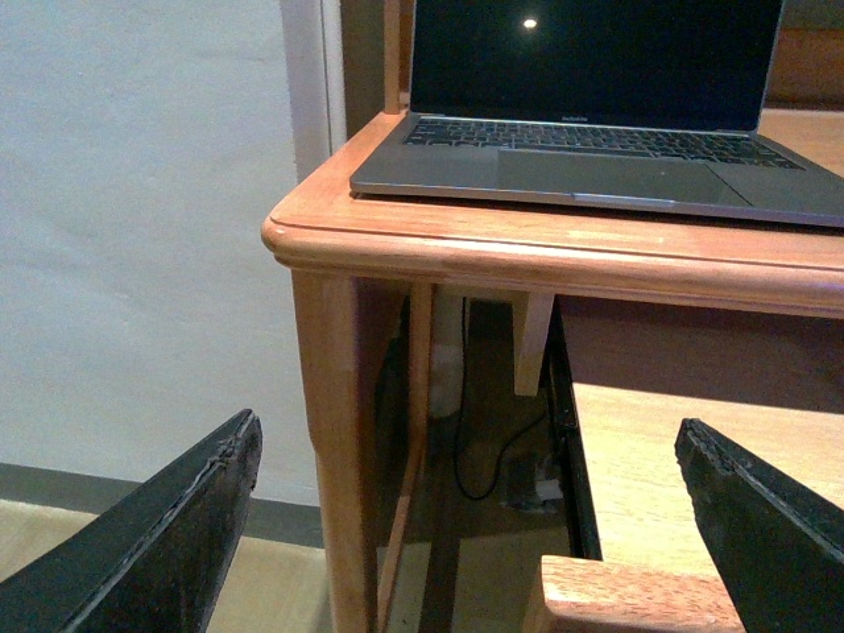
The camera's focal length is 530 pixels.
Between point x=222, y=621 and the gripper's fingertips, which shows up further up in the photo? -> In the photo, the gripper's fingertips appear further up.
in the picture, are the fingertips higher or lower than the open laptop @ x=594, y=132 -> In the picture, the fingertips appear lower than the open laptop @ x=594, y=132.
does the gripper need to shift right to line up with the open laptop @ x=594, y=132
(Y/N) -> Y
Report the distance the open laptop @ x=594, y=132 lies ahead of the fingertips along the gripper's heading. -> Around 396 mm forward.
